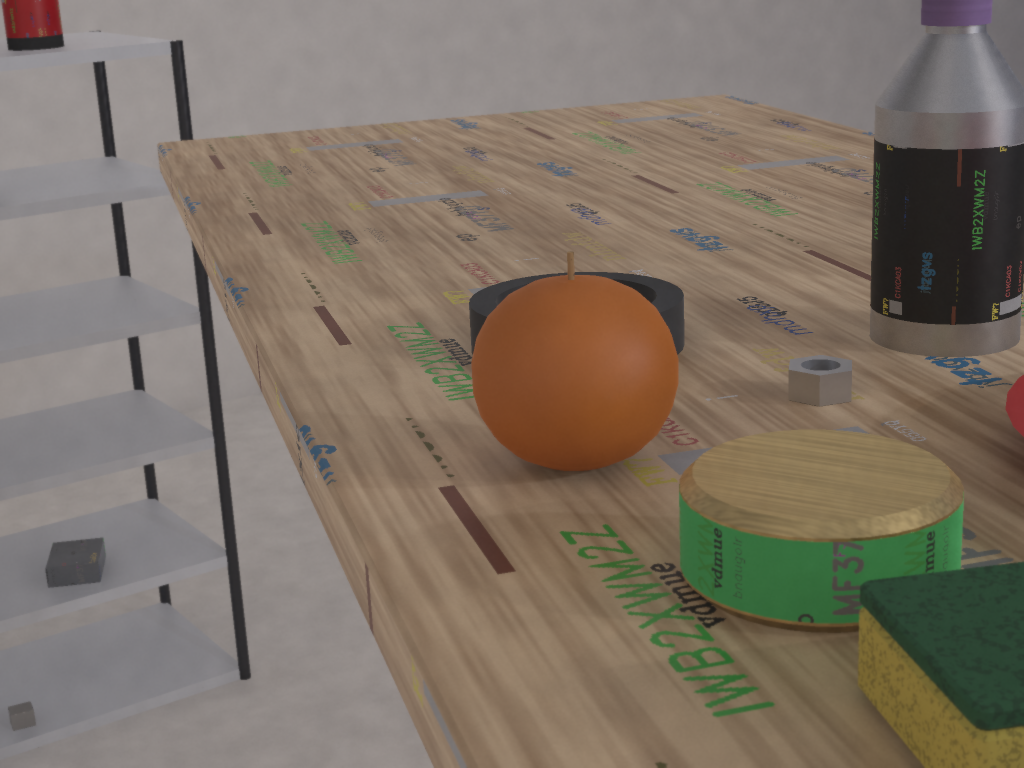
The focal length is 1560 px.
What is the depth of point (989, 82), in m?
0.669
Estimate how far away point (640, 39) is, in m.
3.762
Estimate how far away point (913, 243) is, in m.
0.690
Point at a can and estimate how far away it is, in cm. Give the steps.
Position in the image: (813, 524)
Opposite edges: (680, 531), (961, 531)
Size in the image = 961 - 680 = 281 px
True size ~ 8.2 cm
Depth = focal length * true size / size in the image = 1560 * 8.2 / 281 = 45.5 cm
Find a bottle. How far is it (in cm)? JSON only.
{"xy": [949, 193], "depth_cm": 67.6}
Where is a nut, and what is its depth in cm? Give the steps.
Position in the image: (820, 380)
Opposite edges: (789, 381), (851, 381)
Size in the image = 851 - 789 = 62 px
True size ~ 2.5 cm
Depth = focal length * true size / size in the image = 1560 * 2.5 / 62 = 62.9 cm
